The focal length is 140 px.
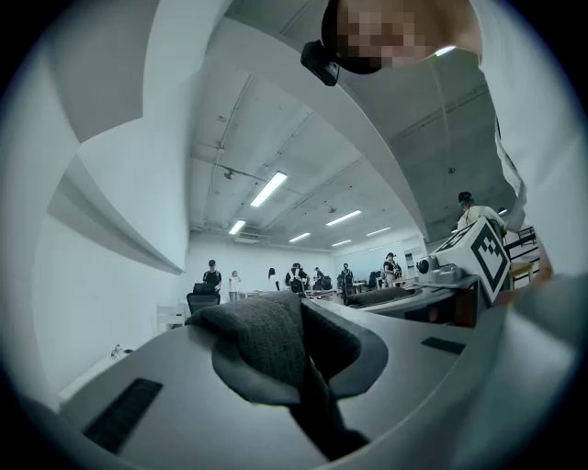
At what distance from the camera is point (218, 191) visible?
3.338m

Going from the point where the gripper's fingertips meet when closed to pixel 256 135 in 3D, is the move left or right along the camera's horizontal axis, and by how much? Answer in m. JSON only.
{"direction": "left", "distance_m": 0.642}

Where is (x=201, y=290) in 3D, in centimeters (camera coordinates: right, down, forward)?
(-149.3, 90.4, 191.1)

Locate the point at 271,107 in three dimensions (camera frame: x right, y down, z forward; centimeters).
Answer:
(-33.0, -181.5, 157.1)

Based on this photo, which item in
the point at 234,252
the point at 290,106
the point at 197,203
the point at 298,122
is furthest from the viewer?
the point at 234,252

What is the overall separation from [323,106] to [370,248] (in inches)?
297.66

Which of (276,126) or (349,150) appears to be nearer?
(276,126)

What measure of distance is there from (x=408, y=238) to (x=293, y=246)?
642.5cm

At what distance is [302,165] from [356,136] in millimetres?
2127

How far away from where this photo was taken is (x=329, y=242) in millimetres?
7275

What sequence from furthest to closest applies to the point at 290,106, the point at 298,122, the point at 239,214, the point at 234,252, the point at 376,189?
the point at 234,252 → the point at 239,214 → the point at 376,189 → the point at 298,122 → the point at 290,106

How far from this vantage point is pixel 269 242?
6708mm

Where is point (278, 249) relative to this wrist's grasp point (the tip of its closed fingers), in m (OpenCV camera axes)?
(-0.847, 0.736, 7.239)

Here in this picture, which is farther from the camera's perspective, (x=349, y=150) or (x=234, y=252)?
(x=234, y=252)

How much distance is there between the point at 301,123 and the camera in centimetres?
187.6

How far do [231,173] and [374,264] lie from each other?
7.486 metres

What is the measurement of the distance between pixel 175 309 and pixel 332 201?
192.56 inches

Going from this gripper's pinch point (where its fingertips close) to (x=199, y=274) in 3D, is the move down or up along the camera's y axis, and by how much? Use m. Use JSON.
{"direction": "down", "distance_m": 1.602}

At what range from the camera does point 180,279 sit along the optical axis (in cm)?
452.3

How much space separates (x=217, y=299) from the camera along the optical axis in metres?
2.039

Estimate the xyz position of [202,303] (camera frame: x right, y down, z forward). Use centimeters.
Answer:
(-145.5, 109.4, 184.0)

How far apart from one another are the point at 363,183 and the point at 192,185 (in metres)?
4.514

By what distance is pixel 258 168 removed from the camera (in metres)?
2.791

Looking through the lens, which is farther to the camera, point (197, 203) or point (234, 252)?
point (234, 252)

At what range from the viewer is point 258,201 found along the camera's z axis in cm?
316.7

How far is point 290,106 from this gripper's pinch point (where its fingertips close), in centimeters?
239.0

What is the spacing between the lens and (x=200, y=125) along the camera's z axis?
4.822 feet
